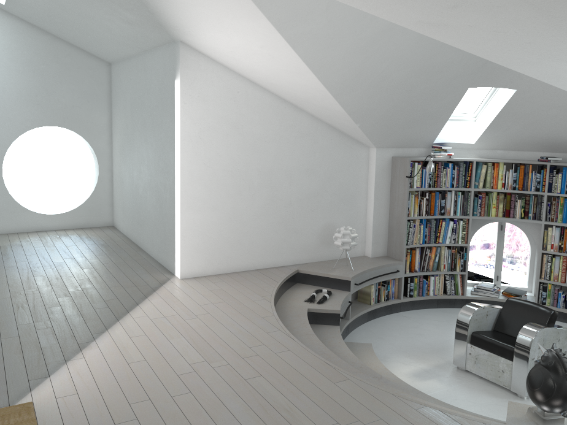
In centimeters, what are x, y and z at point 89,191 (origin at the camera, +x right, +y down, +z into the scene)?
(-316, -34, 894)

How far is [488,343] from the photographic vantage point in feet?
17.4

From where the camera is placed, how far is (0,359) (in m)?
4.10

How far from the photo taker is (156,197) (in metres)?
6.79

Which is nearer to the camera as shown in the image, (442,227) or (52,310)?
(52,310)

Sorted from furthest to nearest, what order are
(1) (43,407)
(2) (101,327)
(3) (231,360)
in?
(2) (101,327) → (3) (231,360) → (1) (43,407)

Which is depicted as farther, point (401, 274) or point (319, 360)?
point (401, 274)

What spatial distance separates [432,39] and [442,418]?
11.0ft

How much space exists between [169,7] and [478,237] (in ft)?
65.3

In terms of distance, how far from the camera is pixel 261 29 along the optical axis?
447 centimetres

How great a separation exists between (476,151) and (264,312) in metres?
4.06

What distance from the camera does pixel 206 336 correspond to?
4.58m

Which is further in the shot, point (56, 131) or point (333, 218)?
point (56, 131)

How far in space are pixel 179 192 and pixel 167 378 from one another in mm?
2590

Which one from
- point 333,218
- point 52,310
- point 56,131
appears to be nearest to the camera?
point 52,310

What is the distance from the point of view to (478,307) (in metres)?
5.54

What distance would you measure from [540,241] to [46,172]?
10.0 metres

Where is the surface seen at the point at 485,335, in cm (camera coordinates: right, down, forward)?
(200, 122, 537)

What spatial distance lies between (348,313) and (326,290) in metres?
0.40

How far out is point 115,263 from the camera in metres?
6.76

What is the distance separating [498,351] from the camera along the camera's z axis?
522cm

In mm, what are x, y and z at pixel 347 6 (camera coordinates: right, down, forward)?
(506, -1643, 4272)

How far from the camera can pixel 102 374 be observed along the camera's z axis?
3885 millimetres
